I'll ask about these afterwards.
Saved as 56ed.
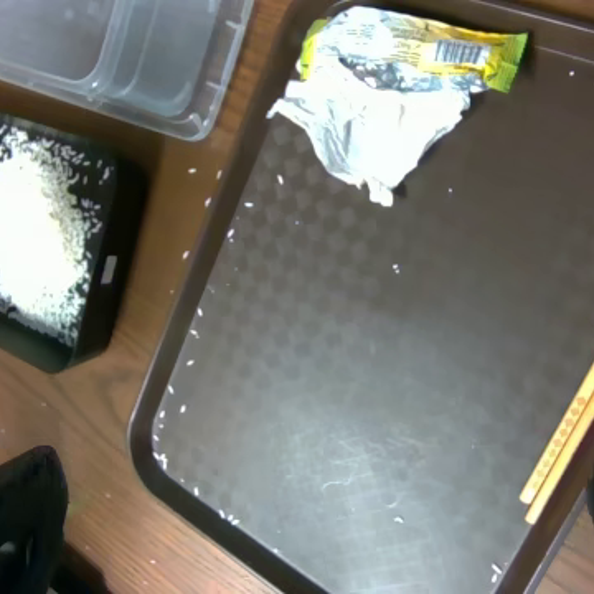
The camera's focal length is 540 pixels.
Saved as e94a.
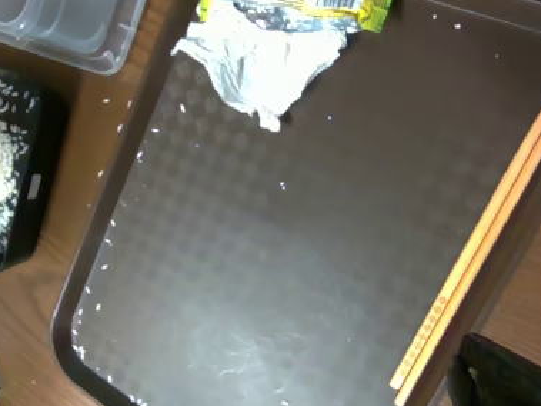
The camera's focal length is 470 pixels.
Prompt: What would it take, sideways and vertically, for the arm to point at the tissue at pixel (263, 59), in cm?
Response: 3.2 centimeters right; 3.0 centimeters up

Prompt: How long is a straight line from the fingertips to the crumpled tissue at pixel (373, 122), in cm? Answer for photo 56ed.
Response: About 28.1 centimeters

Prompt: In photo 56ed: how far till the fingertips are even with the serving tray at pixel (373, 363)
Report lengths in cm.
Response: About 23.7 centimeters

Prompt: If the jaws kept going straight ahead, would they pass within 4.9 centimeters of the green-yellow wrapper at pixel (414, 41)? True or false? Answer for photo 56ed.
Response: False

